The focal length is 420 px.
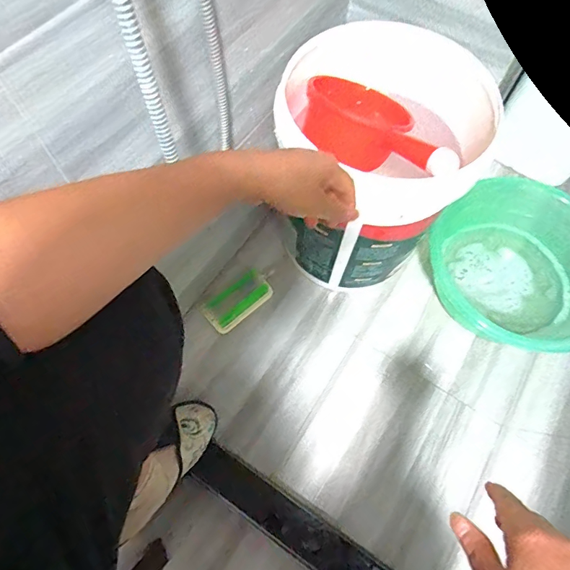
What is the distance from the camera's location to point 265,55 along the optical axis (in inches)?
22.94

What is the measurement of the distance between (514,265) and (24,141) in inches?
31.23

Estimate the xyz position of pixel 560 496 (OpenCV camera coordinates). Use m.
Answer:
(0.423, 0.326, 0.647)

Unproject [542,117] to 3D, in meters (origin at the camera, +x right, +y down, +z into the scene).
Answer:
(0.502, -0.325, 0.819)

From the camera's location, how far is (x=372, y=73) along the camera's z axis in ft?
2.160

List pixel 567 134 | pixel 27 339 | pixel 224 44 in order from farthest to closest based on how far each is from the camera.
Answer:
pixel 567 134 > pixel 224 44 > pixel 27 339

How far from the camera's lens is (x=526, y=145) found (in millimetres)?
855

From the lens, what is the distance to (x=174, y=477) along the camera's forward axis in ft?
1.979

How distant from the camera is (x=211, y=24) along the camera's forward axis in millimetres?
450

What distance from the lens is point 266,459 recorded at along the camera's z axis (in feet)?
2.309

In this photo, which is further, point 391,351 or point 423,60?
point 391,351

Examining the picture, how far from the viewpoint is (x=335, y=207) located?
0.381 m

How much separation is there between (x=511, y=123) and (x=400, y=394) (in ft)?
1.916

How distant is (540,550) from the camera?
0.815 feet

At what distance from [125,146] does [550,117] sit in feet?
2.622

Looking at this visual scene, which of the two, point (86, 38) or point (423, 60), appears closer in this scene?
point (86, 38)

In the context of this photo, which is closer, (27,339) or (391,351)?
(27,339)

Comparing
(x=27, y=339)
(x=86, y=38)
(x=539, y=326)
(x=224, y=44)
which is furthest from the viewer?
(x=539, y=326)

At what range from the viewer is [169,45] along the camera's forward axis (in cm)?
43.0

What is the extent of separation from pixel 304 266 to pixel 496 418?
0.419m

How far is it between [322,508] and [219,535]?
167 millimetres

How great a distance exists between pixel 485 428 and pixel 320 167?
0.579 metres

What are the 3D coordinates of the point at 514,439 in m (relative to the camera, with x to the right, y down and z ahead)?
(0.379, 0.255, 0.694)
